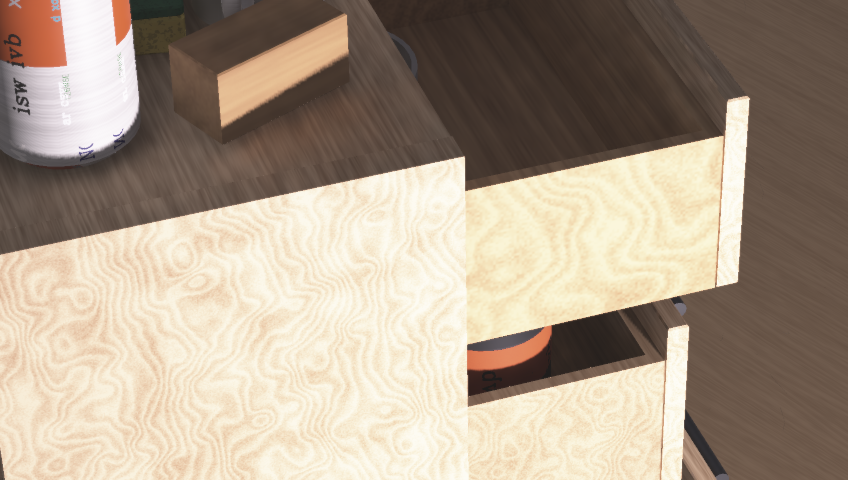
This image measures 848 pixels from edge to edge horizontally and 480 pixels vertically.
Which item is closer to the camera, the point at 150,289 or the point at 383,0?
the point at 150,289

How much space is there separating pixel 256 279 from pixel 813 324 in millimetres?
2147

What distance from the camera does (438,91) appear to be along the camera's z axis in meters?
1.60

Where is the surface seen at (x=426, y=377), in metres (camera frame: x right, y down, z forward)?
(0.001, 0.069, 1.384)

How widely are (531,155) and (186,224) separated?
1.049ft

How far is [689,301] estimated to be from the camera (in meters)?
3.42

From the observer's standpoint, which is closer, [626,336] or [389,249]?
[389,249]

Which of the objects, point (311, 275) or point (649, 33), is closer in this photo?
point (311, 275)

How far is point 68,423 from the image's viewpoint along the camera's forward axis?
1325 millimetres

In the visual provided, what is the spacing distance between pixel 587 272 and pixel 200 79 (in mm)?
237

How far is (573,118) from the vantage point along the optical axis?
157.5cm

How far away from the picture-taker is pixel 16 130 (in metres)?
1.29

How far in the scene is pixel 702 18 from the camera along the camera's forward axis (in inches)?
155.19

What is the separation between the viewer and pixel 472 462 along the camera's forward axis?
1.47 meters

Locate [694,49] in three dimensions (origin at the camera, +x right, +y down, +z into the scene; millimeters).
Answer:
(139, -98, 1418)

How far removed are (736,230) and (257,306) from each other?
26.9cm

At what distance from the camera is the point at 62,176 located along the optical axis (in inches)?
51.34

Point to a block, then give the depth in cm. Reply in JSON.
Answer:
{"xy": [258, 65], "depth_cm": 131.3}
